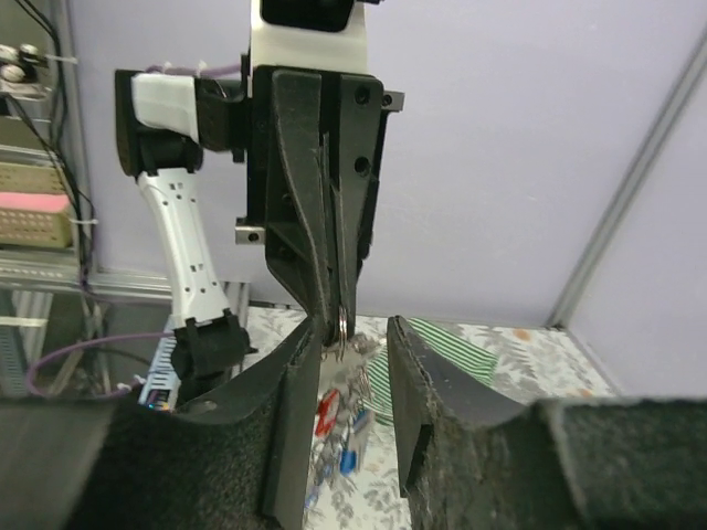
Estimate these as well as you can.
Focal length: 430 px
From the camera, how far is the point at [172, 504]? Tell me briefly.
The point at [172, 504] sits 0.039 m from the camera.

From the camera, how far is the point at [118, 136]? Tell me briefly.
The point at [118, 136] sits 0.507 m from the camera.

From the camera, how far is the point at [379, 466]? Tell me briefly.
The point at [379, 466] sits 0.582 m from the camera.

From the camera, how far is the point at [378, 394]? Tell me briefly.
The point at [378, 394] sits 0.677 m from the camera.

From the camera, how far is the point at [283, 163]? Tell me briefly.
The point at [283, 163] sits 0.195 m from the camera.

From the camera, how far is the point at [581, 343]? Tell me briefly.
The point at [581, 343] sits 0.957 m from the camera.

